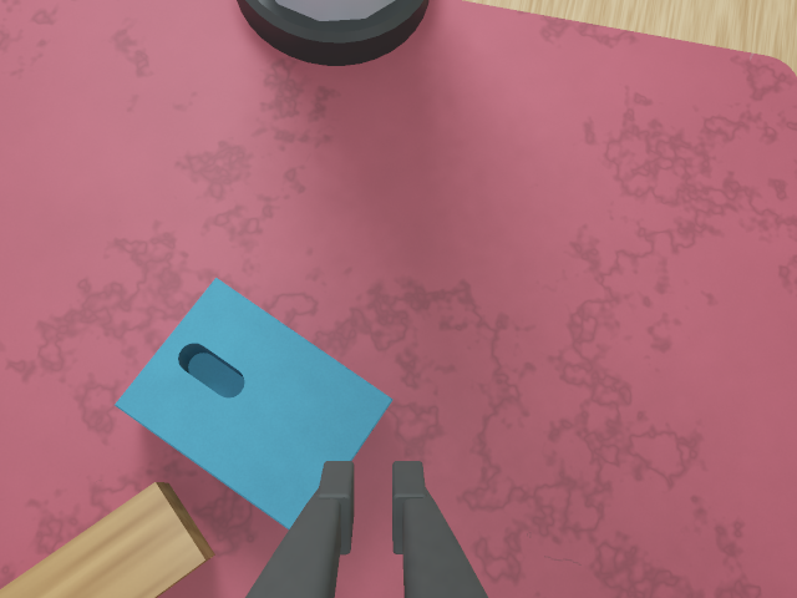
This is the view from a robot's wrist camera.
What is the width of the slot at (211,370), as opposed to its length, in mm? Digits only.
10

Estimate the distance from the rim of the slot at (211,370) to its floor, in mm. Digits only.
18

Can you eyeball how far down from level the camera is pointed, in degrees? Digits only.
74

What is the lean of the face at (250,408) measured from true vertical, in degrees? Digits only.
90

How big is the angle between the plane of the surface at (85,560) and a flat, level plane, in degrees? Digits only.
0

